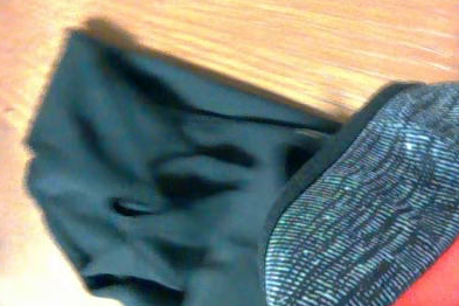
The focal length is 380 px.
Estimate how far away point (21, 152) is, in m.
0.354
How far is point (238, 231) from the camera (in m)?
0.229
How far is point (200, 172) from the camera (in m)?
0.236
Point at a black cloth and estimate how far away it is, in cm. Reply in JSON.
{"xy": [169, 151], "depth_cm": 24.2}
